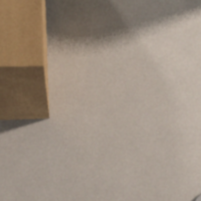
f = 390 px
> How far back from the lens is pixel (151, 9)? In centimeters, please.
18.8 centimeters
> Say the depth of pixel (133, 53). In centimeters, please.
17.9 centimeters
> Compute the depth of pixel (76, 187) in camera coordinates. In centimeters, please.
15.7 centimeters
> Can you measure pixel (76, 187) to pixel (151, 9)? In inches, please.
3.6 inches
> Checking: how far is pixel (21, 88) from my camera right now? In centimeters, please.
13.0 centimeters
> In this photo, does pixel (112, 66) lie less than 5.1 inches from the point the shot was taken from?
no
